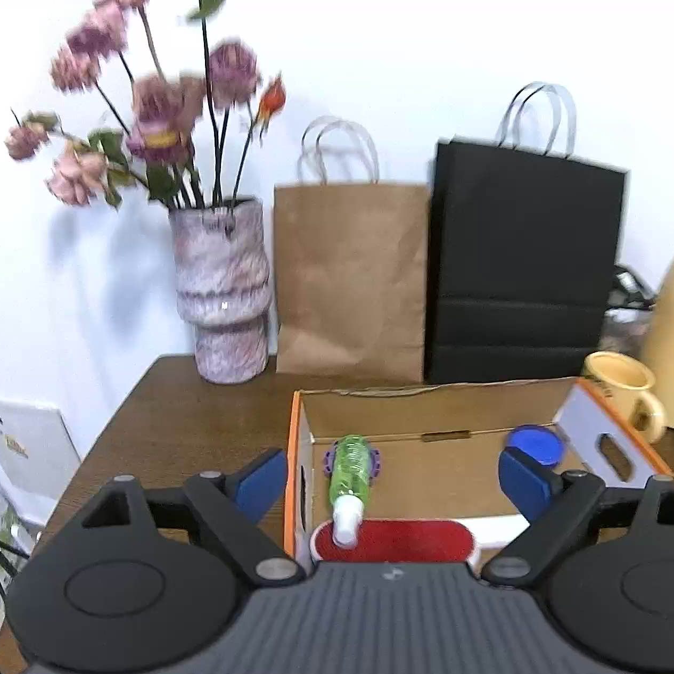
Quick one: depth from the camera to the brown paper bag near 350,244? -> The depth is 19.4 in.
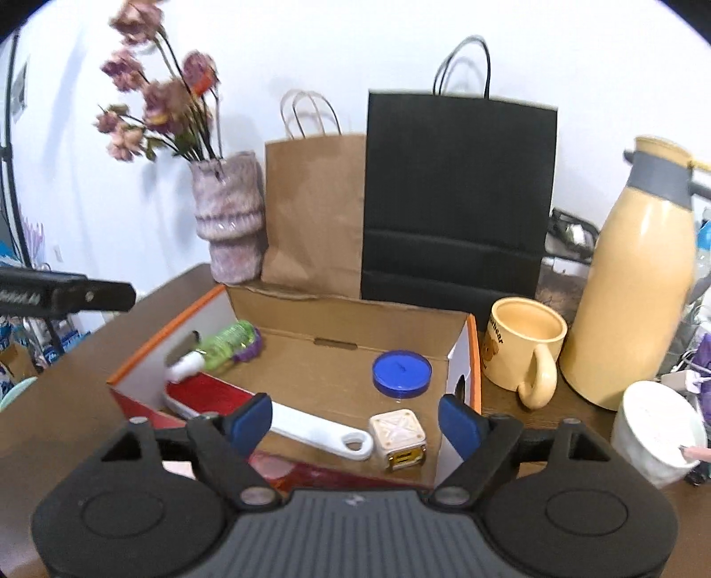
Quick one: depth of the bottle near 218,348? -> The depth is 13.8 in.
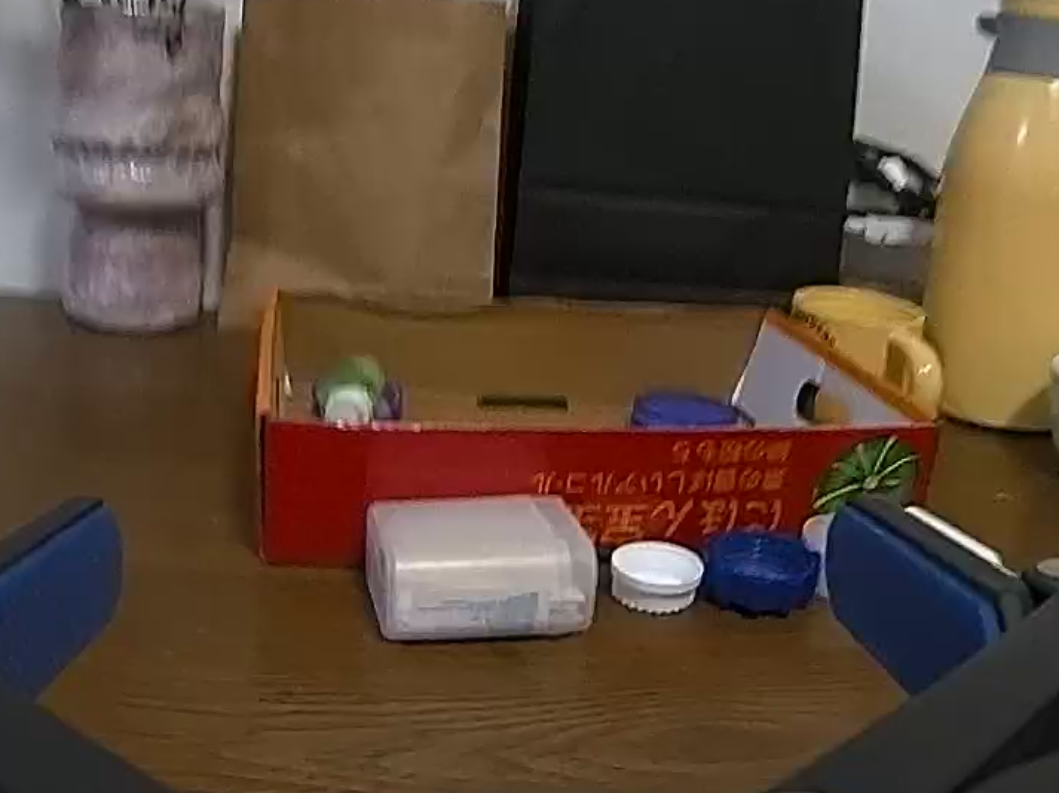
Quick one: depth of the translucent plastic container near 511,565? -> The depth is 16.4 in.
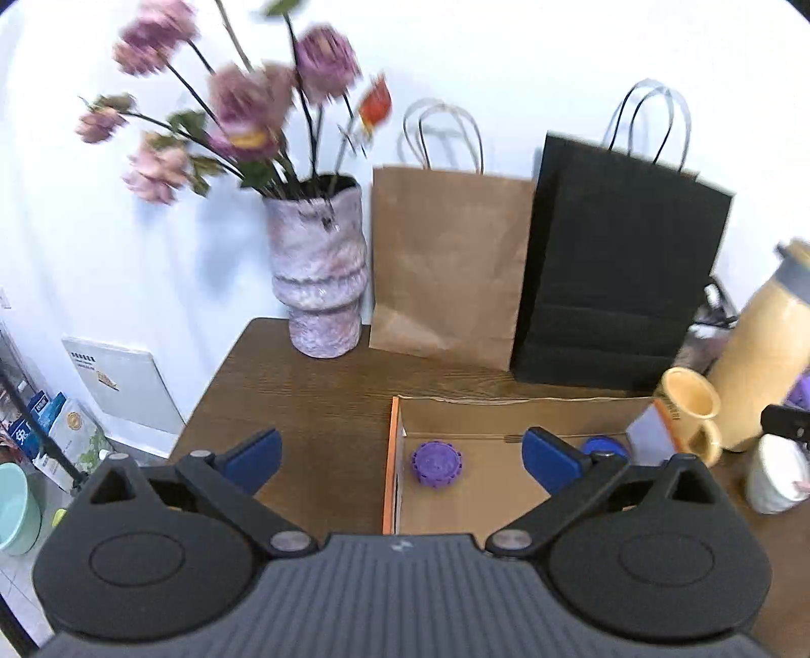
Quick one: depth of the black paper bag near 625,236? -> The depth is 14.9 in.
